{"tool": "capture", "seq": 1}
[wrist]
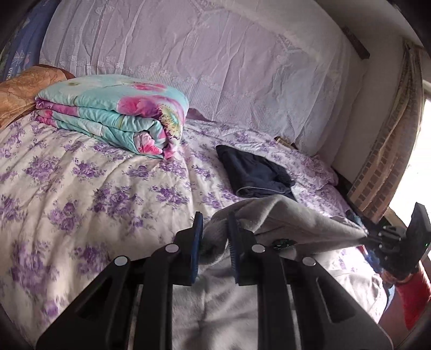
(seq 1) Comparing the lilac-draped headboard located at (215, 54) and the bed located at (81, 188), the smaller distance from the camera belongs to the bed.
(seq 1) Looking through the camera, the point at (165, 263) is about 66 millimetres away.
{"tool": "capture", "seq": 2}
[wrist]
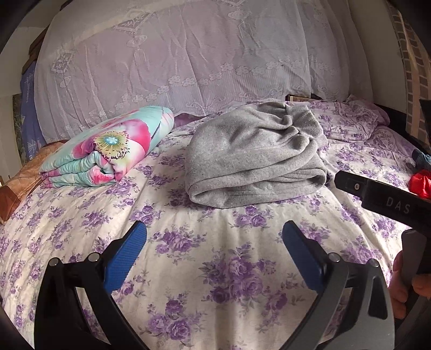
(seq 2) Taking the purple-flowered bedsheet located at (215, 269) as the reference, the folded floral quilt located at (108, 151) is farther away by 124 millimetres.
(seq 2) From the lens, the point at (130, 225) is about 205 millimetres away.
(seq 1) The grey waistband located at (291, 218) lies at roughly 137 millimetres from the camera.
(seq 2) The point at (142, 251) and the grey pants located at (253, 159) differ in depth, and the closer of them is the point at (142, 251).
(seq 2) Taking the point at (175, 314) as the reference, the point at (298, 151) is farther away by 127 millimetres.
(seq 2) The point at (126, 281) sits 131 millimetres from the camera.
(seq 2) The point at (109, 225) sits 194 millimetres from the camera.
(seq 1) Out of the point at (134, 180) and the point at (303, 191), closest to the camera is the point at (134, 180).
